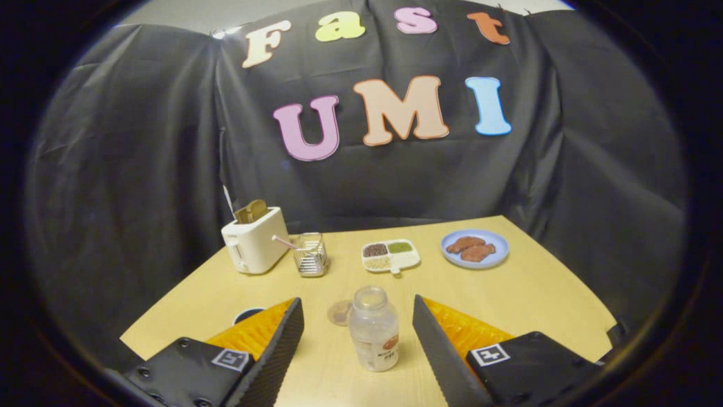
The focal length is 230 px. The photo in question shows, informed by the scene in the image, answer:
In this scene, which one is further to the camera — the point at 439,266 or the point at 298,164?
the point at 298,164

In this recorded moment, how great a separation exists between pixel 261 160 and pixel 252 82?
486 mm

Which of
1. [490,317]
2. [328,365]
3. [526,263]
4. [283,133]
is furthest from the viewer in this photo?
[283,133]

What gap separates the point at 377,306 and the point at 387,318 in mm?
23

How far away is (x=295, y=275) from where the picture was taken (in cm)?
57.3

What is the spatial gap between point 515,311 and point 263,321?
47.1 centimetres

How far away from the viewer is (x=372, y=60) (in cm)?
77.0

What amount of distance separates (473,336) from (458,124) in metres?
0.90

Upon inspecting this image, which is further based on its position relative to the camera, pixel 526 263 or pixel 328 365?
pixel 526 263

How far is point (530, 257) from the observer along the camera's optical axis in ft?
1.61

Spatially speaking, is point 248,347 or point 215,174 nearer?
point 248,347

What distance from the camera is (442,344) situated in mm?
81

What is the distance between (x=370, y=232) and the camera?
0.79 metres

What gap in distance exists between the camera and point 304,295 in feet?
1.59

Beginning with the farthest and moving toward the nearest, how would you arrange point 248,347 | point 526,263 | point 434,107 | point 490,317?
point 434,107, point 526,263, point 490,317, point 248,347

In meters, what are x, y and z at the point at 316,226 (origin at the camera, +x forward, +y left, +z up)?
(1.086, 0.218, -0.128)

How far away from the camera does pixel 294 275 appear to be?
0.58 meters

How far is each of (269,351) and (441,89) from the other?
97.9cm

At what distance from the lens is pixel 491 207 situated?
84.2 cm

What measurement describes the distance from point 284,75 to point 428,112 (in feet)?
2.25

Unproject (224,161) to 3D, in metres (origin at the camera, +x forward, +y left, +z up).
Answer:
(1.010, 0.712, 0.257)

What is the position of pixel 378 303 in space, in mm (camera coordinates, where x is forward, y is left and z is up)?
(216, -18, -120)

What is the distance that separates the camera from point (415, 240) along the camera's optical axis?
2.294 ft
